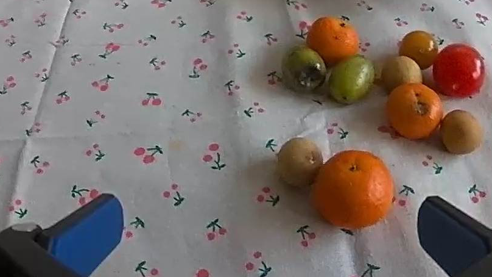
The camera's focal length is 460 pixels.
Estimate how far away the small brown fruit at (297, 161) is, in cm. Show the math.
Real size: about 2.8 cm
Opposite edges: (286, 183), (310, 139)
Apparent size = sqrt((310 - 286)^2 + (183 - 139)^2) = 50 px
Distance = focal length * real size / apparent size = 460 * 2.8 / 50 = 25.8 cm
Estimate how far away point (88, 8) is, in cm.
37.5
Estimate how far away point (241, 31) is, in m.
0.344
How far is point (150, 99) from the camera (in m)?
0.305
